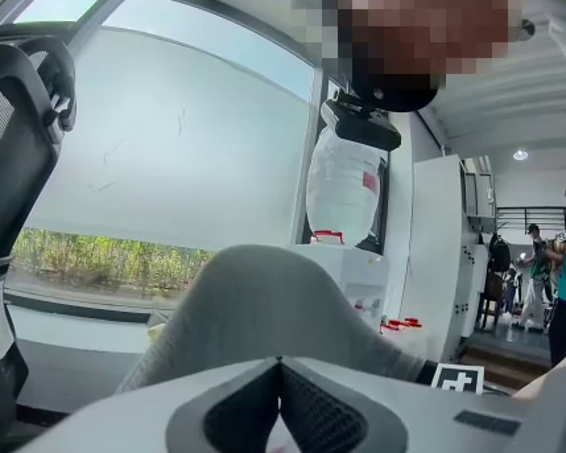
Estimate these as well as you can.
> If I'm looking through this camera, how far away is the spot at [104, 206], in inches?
I'd say 29.4 inches.
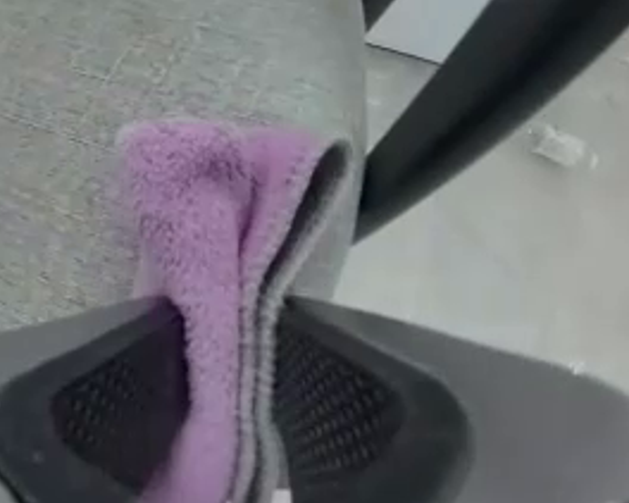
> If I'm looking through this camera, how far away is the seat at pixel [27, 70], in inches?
I'd say 4.3 inches.
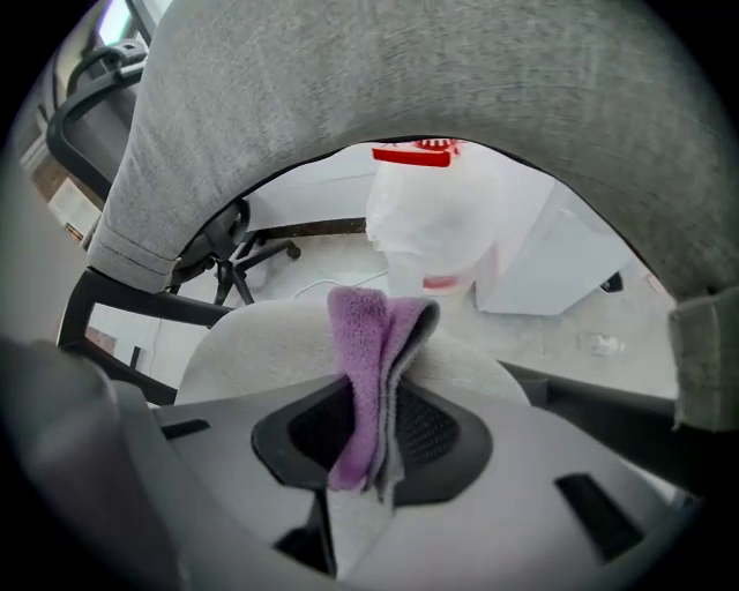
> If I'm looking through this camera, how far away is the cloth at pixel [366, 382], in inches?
I'd say 3.5 inches.
